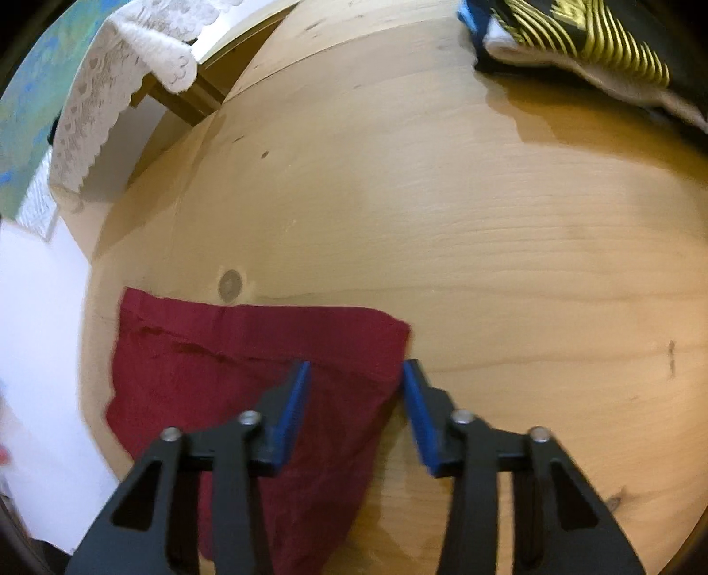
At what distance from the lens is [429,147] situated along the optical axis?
14.3 cm

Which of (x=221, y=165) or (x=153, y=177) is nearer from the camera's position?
(x=221, y=165)

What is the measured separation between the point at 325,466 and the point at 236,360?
0.09m

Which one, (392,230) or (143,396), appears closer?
(392,230)

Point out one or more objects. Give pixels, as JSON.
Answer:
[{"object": "white lace cloth", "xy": [119, 79]}]

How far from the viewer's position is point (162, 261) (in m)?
0.26

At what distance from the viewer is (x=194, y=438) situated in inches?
2.59

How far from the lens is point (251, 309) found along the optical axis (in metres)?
0.17

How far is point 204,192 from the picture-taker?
24.5cm

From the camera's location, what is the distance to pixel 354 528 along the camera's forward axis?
110 mm

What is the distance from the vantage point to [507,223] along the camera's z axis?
0.12m

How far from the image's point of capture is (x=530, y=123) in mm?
118

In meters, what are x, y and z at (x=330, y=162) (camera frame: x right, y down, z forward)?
(-0.016, -0.091, 0.173)

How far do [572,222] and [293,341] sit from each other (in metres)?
0.16

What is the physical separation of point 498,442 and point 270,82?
15.90 inches

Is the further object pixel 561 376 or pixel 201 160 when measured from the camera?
pixel 201 160

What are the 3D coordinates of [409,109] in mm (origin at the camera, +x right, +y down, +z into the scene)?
(39, -129, 156)

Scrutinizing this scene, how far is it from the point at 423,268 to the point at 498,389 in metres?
0.07
